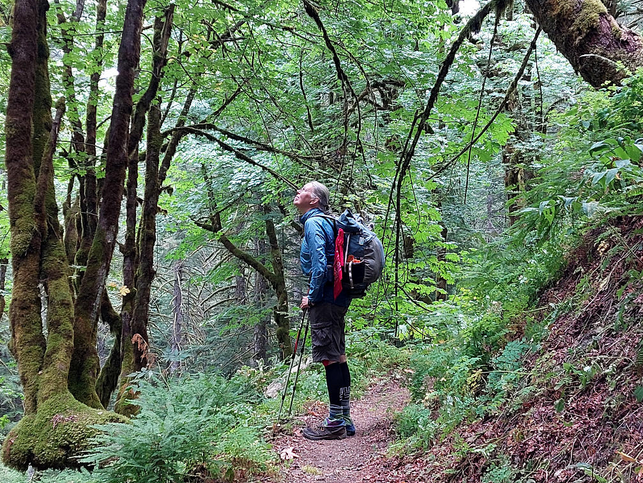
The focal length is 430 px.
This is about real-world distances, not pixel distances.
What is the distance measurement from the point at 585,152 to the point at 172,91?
6943mm

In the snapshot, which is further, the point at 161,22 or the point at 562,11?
the point at 161,22

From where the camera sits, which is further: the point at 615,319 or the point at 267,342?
the point at 267,342

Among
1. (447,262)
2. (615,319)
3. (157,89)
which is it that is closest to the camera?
(615,319)

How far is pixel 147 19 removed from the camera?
797 cm

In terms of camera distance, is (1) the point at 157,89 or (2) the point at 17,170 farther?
(1) the point at 157,89

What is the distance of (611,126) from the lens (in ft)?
10.9

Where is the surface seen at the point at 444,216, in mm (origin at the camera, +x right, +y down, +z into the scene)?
(3797, -758, 13162)

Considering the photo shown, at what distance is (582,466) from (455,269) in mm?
6623

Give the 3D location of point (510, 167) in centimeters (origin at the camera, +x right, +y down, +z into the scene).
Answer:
(378, -149, 854)

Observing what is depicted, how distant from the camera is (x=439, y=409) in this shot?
4113 mm

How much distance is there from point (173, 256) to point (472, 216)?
10.1 metres

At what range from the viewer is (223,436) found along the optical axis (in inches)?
151

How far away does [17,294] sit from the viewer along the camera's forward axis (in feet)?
15.3

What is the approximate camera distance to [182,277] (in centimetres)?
1732

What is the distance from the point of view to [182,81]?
7.35 metres

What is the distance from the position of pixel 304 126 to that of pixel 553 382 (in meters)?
6.58

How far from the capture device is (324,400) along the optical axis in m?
6.09

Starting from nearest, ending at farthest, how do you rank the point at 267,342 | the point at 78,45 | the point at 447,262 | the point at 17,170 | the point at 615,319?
the point at 615,319, the point at 17,170, the point at 78,45, the point at 447,262, the point at 267,342

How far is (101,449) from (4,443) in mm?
1635

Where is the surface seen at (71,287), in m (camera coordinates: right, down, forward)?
(-3.37, 0.63, 5.77)

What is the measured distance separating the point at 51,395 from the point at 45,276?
4.57 ft

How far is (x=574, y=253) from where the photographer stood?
410 cm
